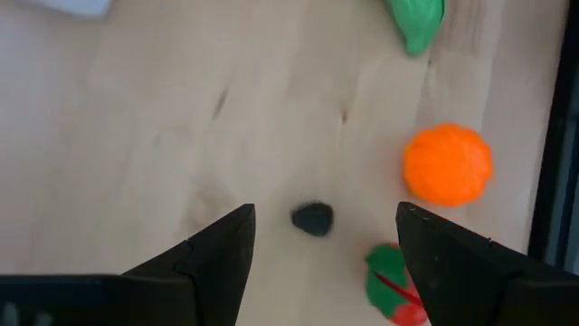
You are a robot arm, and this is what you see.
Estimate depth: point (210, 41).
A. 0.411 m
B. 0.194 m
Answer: B
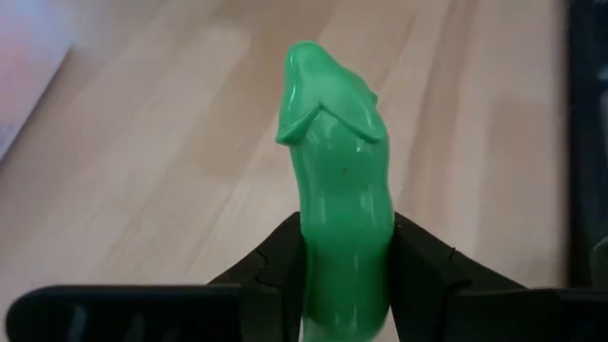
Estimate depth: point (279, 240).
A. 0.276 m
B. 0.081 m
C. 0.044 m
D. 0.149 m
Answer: B
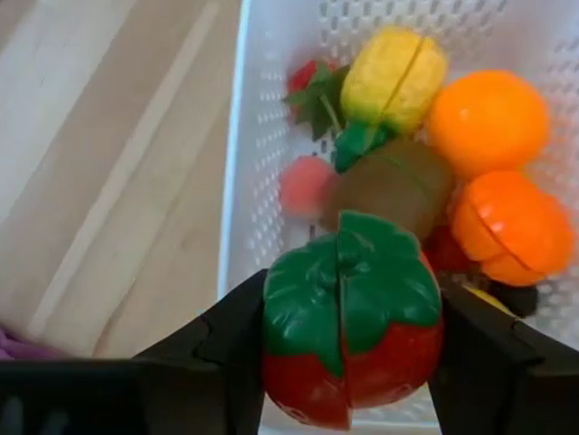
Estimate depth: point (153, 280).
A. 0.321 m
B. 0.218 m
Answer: B
